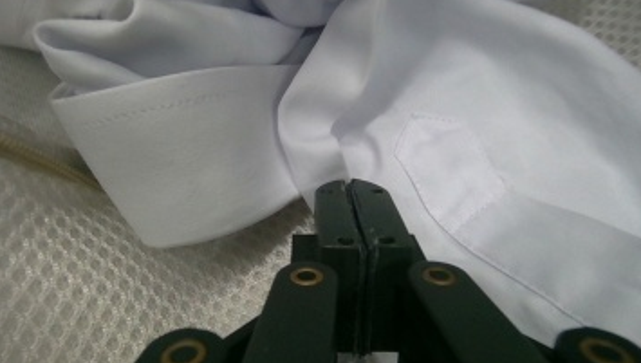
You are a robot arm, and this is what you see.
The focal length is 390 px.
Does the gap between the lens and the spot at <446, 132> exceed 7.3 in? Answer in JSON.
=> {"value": false}
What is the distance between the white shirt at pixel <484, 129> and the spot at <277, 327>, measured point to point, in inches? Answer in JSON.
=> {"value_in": 4.6}
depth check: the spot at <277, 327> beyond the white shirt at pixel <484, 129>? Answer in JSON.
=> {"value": false}
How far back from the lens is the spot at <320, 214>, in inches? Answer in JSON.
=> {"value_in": 3.6}
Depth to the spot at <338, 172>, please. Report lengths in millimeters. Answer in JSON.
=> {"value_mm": 122}
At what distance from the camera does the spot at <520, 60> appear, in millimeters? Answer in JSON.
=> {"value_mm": 141}
